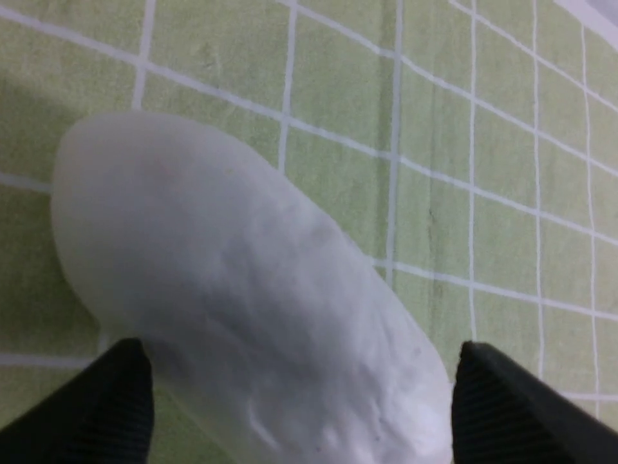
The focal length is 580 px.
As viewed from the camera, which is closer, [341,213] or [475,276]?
[341,213]

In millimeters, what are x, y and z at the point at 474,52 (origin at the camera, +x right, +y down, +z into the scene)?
(71, -76, 252)

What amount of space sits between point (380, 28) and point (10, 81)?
0.133 m

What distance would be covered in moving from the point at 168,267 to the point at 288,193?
1.16 inches

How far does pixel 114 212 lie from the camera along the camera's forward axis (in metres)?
0.107

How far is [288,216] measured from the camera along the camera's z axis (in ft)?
0.386

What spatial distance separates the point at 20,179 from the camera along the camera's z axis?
0.131 m

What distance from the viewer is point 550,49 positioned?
293 mm

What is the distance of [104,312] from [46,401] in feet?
0.096

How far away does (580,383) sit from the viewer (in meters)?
0.269

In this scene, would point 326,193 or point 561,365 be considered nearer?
point 326,193

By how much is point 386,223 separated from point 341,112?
41 millimetres

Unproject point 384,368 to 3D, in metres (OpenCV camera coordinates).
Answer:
(0.016, 0.029, 0.125)

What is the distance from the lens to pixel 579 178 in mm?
294

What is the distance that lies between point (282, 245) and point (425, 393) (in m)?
0.049

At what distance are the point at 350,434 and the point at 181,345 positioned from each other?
0.040 meters

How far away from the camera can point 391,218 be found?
0.676 feet

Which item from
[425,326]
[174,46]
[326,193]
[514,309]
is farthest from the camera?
[514,309]

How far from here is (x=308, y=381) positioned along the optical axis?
0.118 metres

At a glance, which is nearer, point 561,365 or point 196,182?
point 196,182

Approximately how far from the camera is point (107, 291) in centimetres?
11.2

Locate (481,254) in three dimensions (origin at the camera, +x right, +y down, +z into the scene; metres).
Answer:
(0.069, 0.009, 0.236)

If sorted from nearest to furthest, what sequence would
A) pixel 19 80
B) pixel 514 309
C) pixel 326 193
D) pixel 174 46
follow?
pixel 19 80 < pixel 174 46 < pixel 326 193 < pixel 514 309
